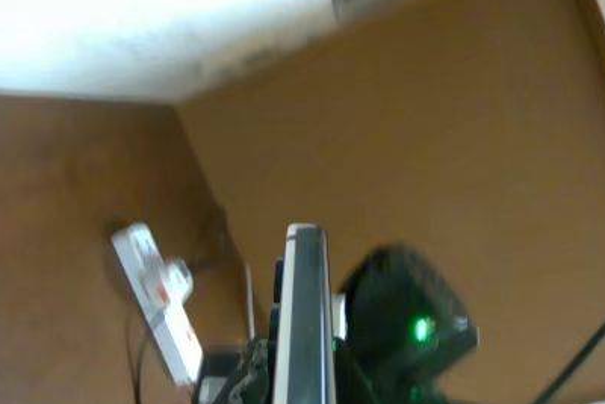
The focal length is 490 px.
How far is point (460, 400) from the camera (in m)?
0.98
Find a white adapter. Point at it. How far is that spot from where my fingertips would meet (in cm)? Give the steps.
Where the fingertips would meet: at (303, 362), depth: about 9.5 cm
White adapter: at (161, 279), depth: about 59.1 cm
Ahead = object depth - fingertip depth = 59.1 - 9.5 = 49.6 cm
Right of the fingertips: about -17.7 cm
Down from the fingertips: about 7.6 cm
Total distance = sqrt(ahead^2 + right^2 + down^2) = sqrt(49.6^2 + (-17.7)^2 + 7.6^2) = 53.2 cm
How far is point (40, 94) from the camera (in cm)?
57.6
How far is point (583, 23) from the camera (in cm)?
86.4
